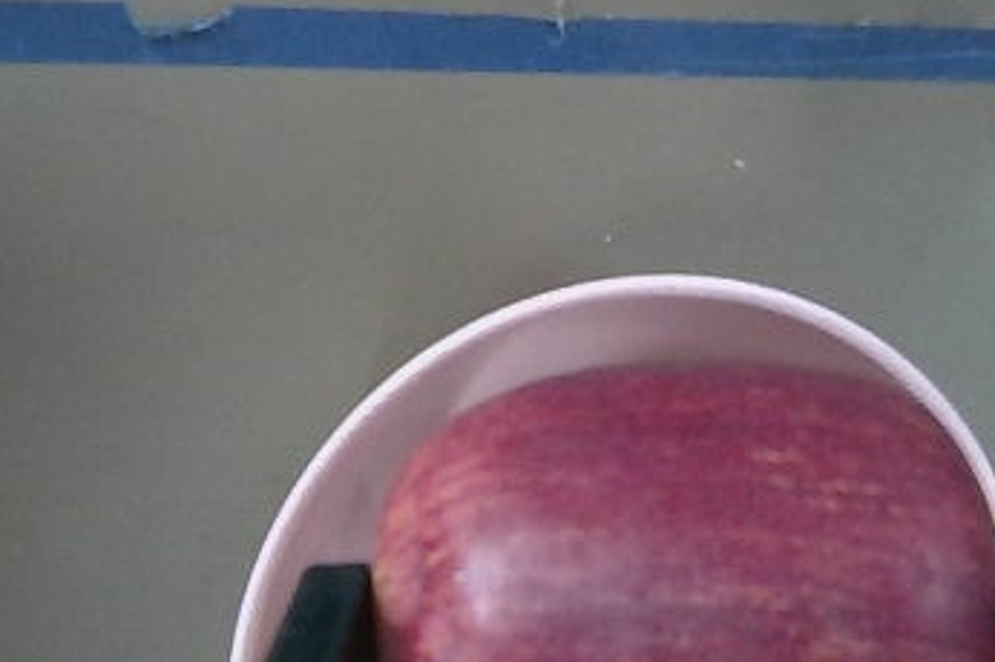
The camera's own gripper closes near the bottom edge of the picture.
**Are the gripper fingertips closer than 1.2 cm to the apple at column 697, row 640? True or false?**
False

